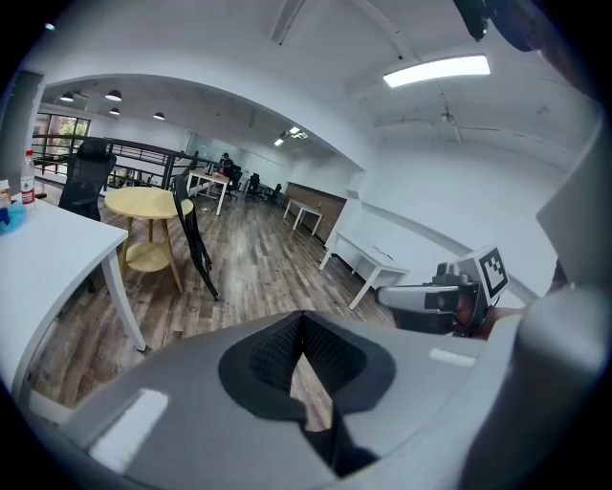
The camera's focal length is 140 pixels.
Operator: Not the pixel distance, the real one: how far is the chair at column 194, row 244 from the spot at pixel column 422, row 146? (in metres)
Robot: Around 3.61 meters.
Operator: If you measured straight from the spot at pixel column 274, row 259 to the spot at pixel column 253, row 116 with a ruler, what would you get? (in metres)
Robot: Around 6.23 meters.
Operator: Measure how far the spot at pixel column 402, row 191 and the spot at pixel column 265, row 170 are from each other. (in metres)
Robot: Around 5.87 meters.
